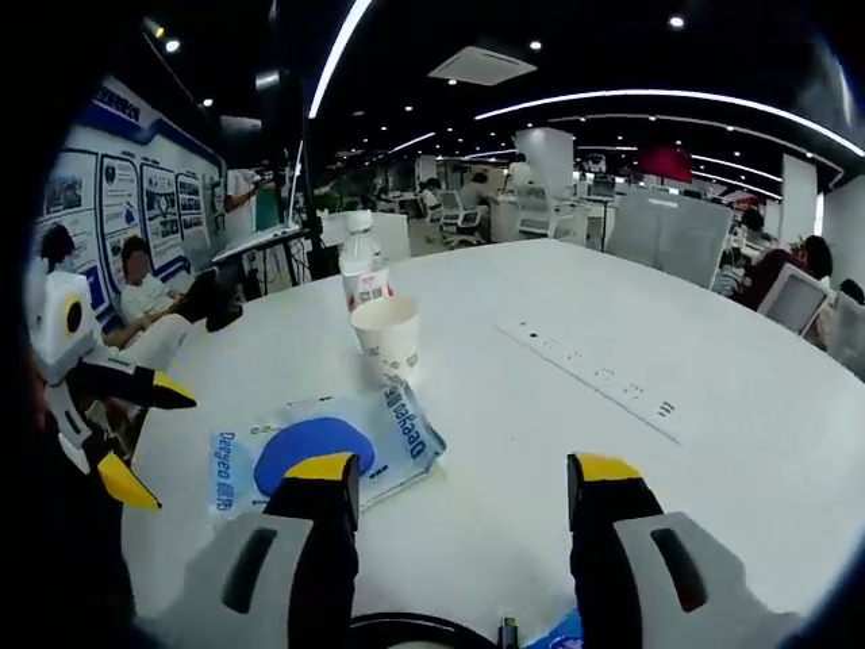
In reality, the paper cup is six centimetres wide.
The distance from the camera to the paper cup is thirty-one centimetres.
